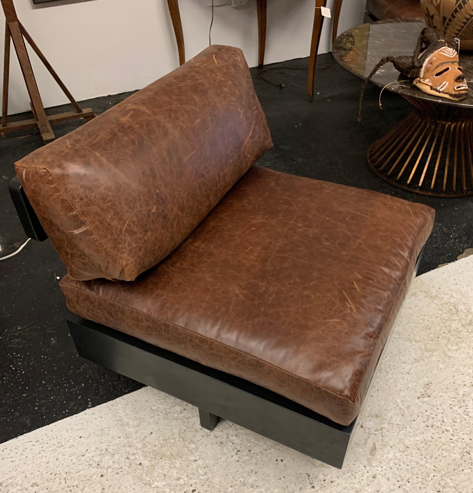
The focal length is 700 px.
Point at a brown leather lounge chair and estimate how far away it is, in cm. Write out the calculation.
Position in the image: (221, 258)
Edges: (73, 131), (368, 385)
Apparent span = √((368 - 73)² + (385 - 131)²) = 389 px
Real span ≈ 88.3 cm
Depth = focal length × real span / apparent span = 700 × 88.3 / 389 = 158.9 cm
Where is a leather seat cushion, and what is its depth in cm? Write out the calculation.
Position in the image: (276, 288)
Edges: (75, 312), (412, 267)
Apparent span = √((412 - 75)² + (312 - 267)²) = 340 px
Real span ≈ 77.2 cm
Depth = focal length × real span / apparent span = 700 × 77.2 / 340 = 158.9 cm
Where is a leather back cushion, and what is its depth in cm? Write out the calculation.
Position in the image: (147, 167)
Edges: (52, 242), (251, 84)
Apparent span = √((251 - 52)² + (242 - 84)²) = 254 px
Real span ≈ 56.7 cm
Depth = focal length × real span / apparent span = 700 × 56.7 / 254 = 156.3 cm
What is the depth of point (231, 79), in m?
1.789
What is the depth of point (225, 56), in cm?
183.2
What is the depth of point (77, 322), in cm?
171.0
